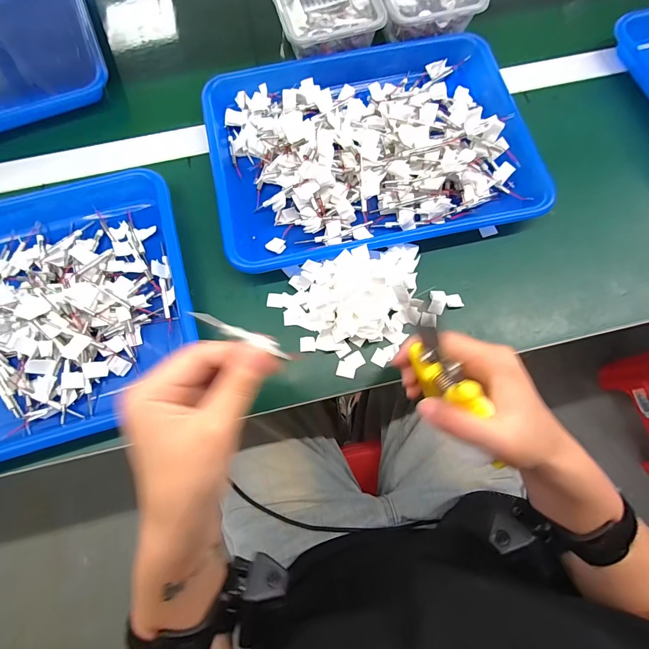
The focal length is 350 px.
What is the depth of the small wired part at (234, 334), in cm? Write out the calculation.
Endpoints: (189, 314), (289, 354)
True size ≈ 6.3 cm
Apparent size = √((289 - 189)² + (354 - 314)²) = 108 px
Depth = focal length · true size / apparent size = 350 · 6.3 / 108 = 20.4 cm
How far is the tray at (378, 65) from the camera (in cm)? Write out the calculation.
Endpoints: (213, 185), (523, 120)
True size ≈ 34.2 cm
Apparent size = √((523 - 213)² + (185 - 120)²) = 317 px
Depth = focal length · true size / apparent size = 350 · 34.2 / 317 = 37.8 cm
